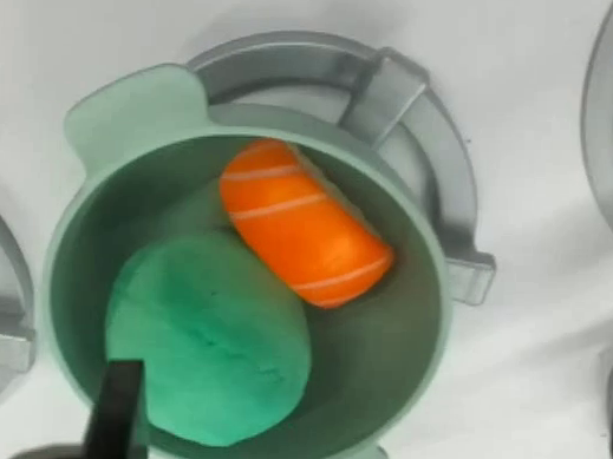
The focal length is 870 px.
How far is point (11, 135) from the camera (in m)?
0.311
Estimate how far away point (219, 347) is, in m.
0.240
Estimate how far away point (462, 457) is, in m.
0.362
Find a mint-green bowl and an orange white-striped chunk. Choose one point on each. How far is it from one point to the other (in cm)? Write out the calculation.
Mint-green bowl: at (360, 371), depth ≈ 28.2 cm
Orange white-striped chunk: at (308, 230), depth ≈ 24.8 cm
Offset across the image ≈ 4.8 cm
Depth offset = 28.2 - 24.8 = 3.4 cm
Straight-line distance = √(offset across the image² + depth offset²) = √(4.8² + 3.4²) = 5.9 cm
